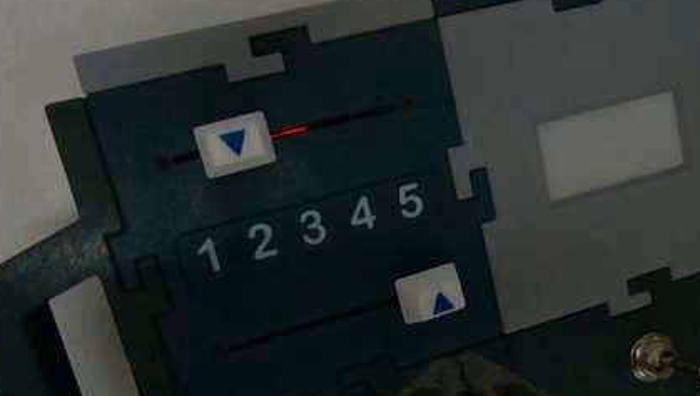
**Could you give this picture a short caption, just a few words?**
Sliders and numbers in dim light

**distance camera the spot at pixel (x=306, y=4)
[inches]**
roughly 11.6 inches

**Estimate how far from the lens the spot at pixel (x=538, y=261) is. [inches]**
roughly 8.9 inches

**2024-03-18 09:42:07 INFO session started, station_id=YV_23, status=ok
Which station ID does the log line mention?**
The station ID in the log line is YV_23.

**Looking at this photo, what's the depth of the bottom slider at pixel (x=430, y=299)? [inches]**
roughly 8.1 inches

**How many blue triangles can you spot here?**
There are two blue triangles.

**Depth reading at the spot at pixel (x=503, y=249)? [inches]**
roughly 8.8 inches

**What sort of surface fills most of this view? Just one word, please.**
Panel

